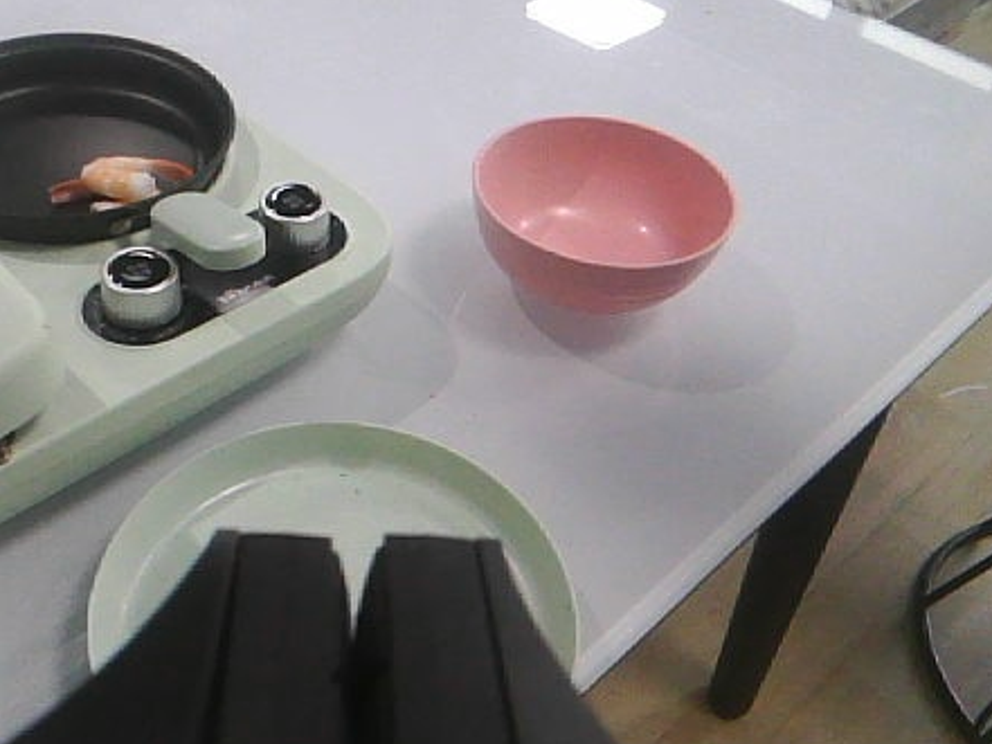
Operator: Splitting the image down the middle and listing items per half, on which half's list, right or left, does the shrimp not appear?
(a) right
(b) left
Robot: a
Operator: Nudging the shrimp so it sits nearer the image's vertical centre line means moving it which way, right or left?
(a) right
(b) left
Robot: a
